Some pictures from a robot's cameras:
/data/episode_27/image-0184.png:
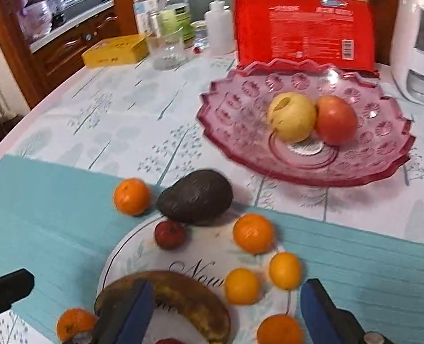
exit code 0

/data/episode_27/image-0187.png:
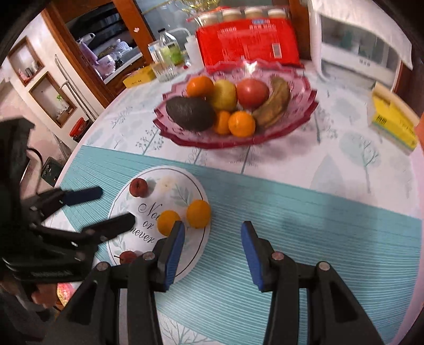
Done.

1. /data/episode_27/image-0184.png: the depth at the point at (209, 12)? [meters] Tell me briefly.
0.561 m.
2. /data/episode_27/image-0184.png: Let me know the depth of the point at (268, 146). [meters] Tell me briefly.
That's 0.376 m.
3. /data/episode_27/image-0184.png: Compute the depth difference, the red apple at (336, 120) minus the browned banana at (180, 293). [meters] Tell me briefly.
It's 0.105 m farther away.
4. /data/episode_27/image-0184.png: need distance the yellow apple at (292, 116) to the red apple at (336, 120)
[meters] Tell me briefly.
They're about 0.060 m apart.
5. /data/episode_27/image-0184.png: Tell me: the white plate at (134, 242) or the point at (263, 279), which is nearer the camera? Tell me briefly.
Going with the point at (263, 279).
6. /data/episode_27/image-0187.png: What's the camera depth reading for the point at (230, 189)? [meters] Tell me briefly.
Looks like 0.223 m.
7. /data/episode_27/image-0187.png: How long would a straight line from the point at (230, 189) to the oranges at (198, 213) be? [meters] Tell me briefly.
Best guess: 0.060 m.
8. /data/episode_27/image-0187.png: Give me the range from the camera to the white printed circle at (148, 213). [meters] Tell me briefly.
About 0.240 m from the camera.
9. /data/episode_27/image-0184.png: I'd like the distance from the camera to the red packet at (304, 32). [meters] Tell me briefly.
Approximately 0.465 m.
